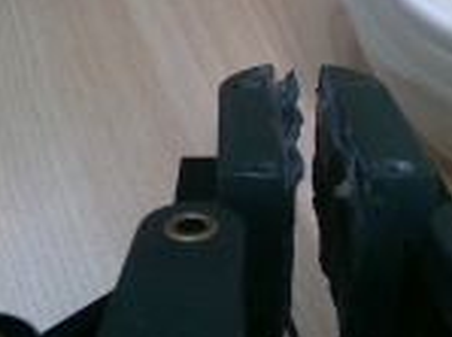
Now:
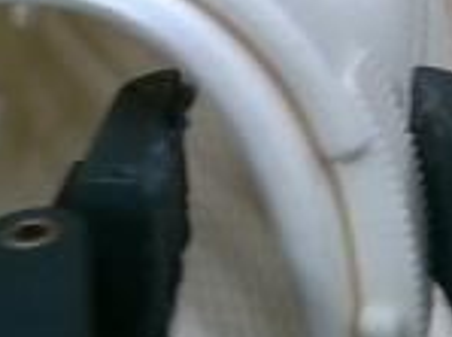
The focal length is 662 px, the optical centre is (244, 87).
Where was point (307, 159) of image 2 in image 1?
moved
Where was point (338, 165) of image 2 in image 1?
moved
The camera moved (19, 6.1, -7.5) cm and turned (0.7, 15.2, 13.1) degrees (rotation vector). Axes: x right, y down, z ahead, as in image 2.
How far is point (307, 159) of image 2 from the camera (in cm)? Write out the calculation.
In image 1: it moved, so can't triangulate
Depth ≈ 7.6 cm
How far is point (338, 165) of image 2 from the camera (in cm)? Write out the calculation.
In image 1: it moved, so can't triangulate
Depth ≈ 7.6 cm
